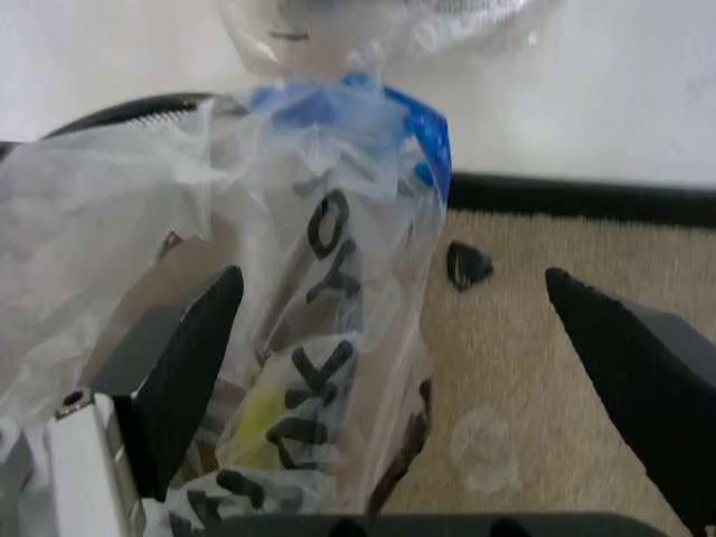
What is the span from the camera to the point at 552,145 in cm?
43.1

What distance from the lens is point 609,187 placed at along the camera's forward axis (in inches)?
17.84

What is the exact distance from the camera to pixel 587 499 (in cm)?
34.1

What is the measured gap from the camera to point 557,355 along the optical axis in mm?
408

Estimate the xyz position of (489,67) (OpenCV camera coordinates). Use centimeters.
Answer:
(14.2, -15.9, 37.9)

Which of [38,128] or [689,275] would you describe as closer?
[689,275]

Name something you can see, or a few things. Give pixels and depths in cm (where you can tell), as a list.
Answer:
- bag [324,324]
- dark scrap [467,265]: 46.7 cm

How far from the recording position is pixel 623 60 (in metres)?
0.360

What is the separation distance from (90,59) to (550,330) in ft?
1.997

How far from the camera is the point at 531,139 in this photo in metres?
0.428

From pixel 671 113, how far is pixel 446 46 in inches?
10.60

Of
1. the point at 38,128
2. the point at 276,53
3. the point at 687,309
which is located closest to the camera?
the point at 276,53

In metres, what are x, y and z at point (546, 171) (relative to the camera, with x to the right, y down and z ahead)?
(0.242, -0.093, 0.454)

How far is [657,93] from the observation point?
1.233 ft

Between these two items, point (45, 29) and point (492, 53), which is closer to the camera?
point (492, 53)

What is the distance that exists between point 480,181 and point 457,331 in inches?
6.10

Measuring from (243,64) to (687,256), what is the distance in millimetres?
578

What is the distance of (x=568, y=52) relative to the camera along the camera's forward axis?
14.19 inches
